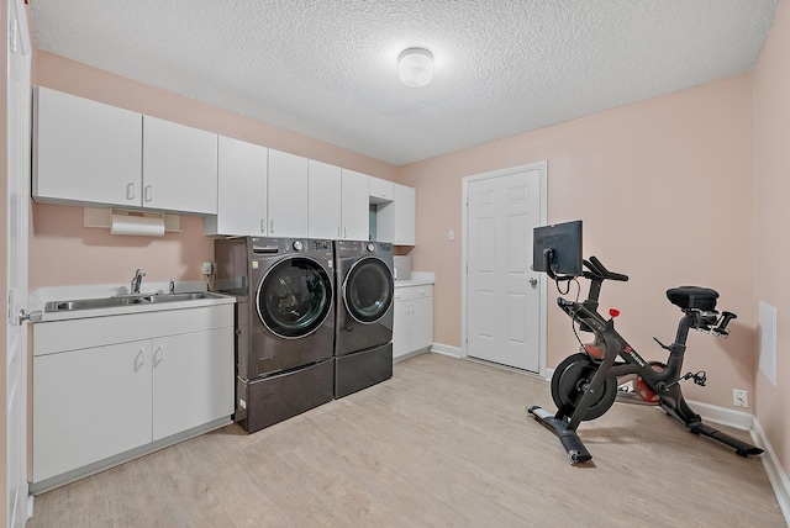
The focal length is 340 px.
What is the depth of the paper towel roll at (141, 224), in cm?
231.8
